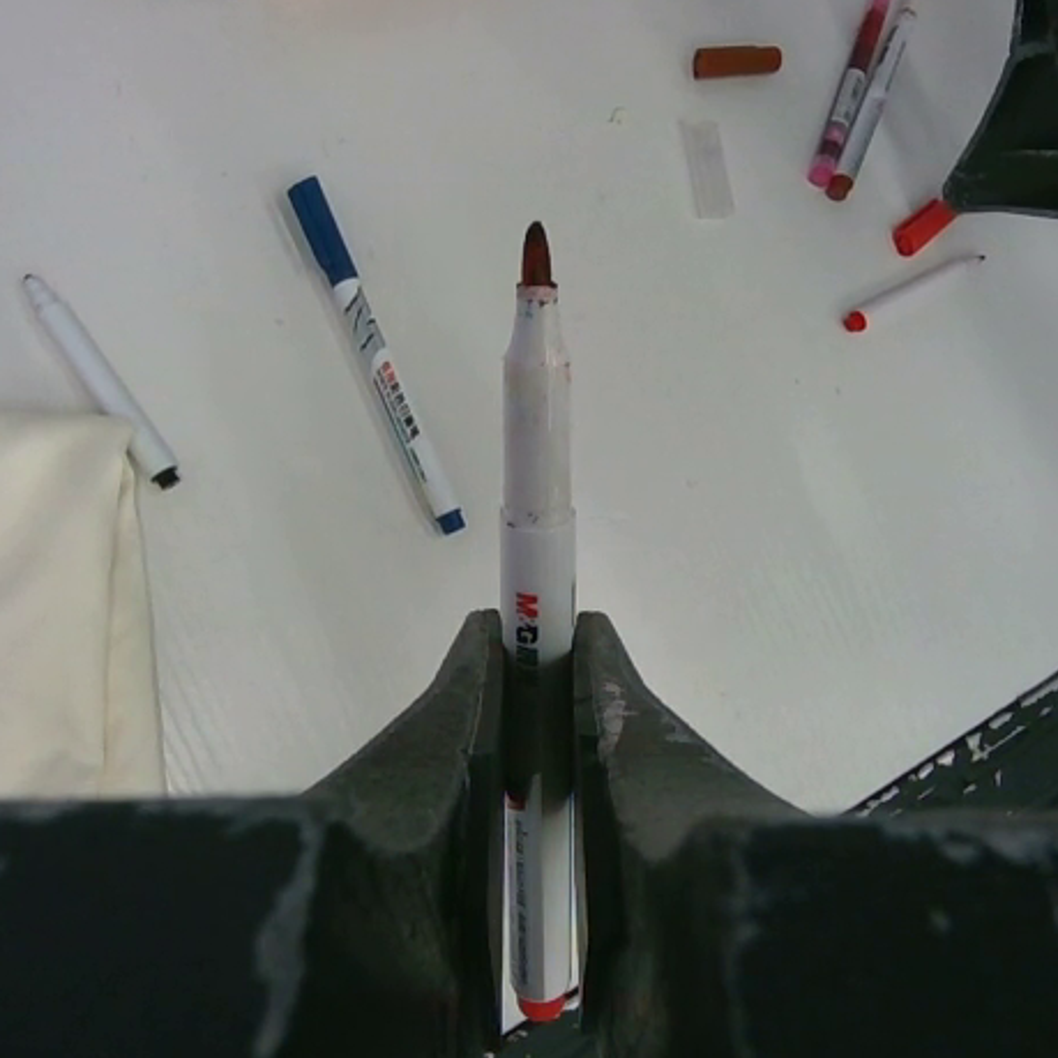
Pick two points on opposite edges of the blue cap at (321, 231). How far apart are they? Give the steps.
Physical span ≈ 3.9 cm
Opposite edges: (300, 182), (343, 281)
Span in pixels = √((343 − 300)² + (281 − 182)²) = 108 px
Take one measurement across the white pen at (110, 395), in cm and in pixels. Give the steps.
Physical span ≈ 8.5 cm
Opposite edges: (26, 275), (173, 485)
Span in pixels = √((173 − 26)² + (485 − 275)²) = 256 px
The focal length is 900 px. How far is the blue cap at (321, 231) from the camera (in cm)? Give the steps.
Distance from the camera = focal length × physical span / span in pixels = 900 × 3.9 / 108 = 32.5 cm
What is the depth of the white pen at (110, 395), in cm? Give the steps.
Distance from the camera = focal length × physical span / span in pixels = 900 × 8.5 / 256 = 29.9 cm
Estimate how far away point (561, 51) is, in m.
0.37
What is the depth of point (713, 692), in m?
0.36
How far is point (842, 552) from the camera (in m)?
0.39
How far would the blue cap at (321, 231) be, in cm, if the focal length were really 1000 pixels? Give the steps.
Distance from the camera = focal length × physical span / span in pixels = 1000 × 3.9 / 108 = 36.1 cm
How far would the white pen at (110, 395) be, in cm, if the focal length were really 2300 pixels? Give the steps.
Distance from the camera = focal length × physical span / span in pixels = 2300 × 8.5 / 256 = 76.4 cm
